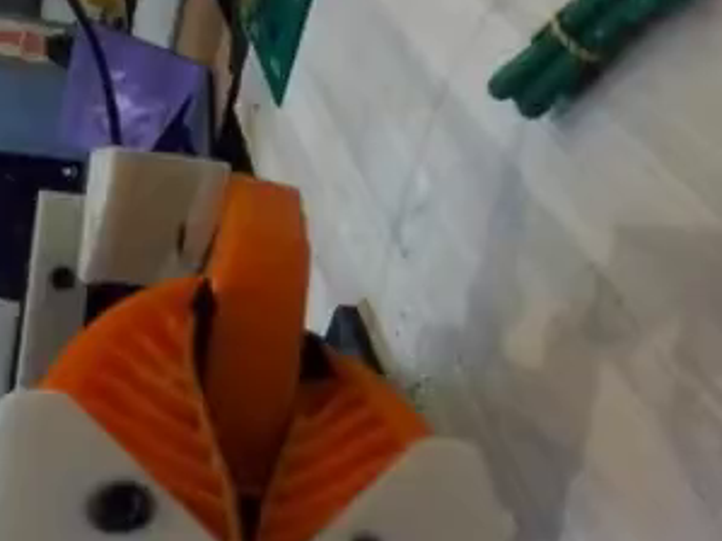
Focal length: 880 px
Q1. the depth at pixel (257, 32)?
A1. The distance between the camera and pixel (257, 32) comes out to 0.802 meters.

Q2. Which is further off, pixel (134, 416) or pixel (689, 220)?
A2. From the camera's viewpoint, the farther of pixel (134, 416) and pixel (689, 220) is pixel (689, 220).

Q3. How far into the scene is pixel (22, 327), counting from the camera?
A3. In camera coordinates, pixel (22, 327) has a depth of 0.271 meters.

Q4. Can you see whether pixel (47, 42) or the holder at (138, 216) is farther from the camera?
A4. Of pixel (47, 42) and the holder at (138, 216), the one farther from the camera is pixel (47, 42).

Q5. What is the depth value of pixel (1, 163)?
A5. Seen from the camera, pixel (1, 163) lies at a depth of 1.848 meters.

